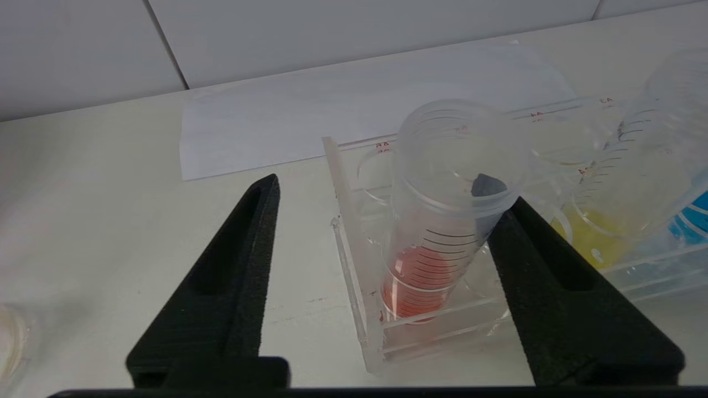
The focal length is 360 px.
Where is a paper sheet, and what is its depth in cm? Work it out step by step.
Position in the image: (256, 122)
Endpoints: (180, 137), (553, 68)
Apparent size = sqrt((553 - 180)^2 + (137 - 68)^2) = 379 px
Actual size: about 30.8 cm
Depth = focal length * actual size / apparent size = 360 * 30.8 / 379 = 29.3 cm
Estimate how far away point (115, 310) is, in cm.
19.3
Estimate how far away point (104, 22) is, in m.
0.26
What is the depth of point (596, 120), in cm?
26.2
